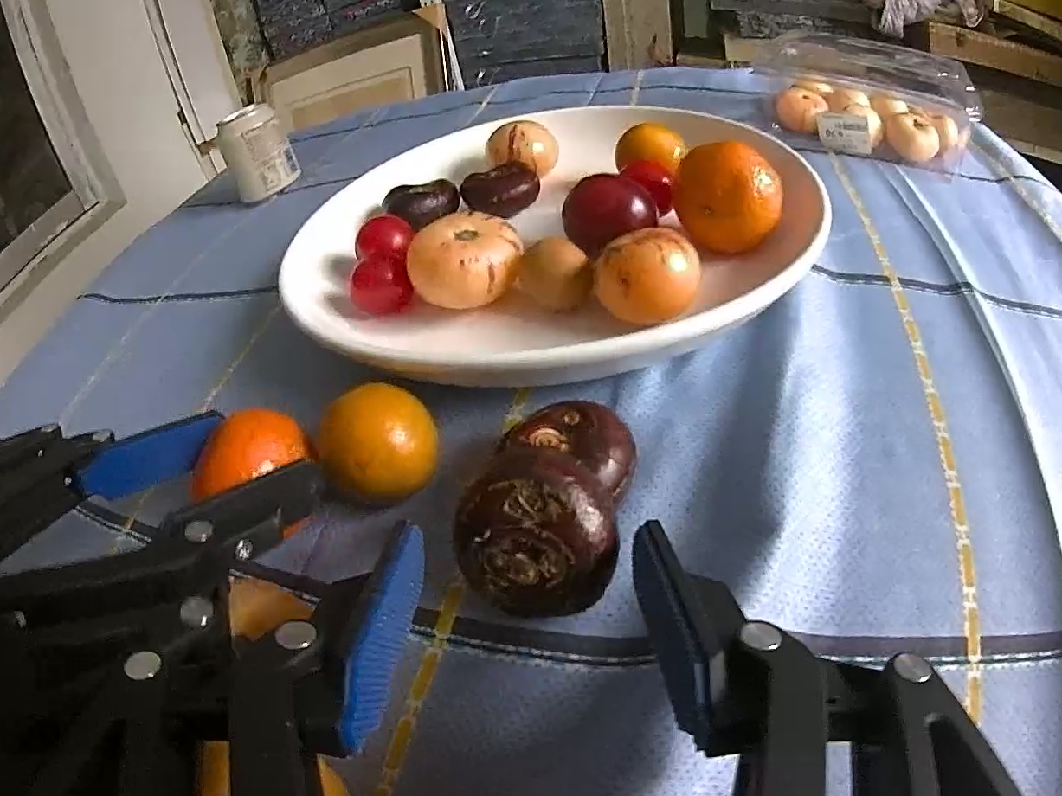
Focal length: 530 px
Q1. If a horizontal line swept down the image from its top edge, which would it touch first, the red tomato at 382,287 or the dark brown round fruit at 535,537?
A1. The red tomato

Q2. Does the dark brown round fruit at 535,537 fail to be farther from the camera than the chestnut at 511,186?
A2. Yes

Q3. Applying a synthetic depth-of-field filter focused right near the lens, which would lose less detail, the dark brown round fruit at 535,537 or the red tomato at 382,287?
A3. The dark brown round fruit

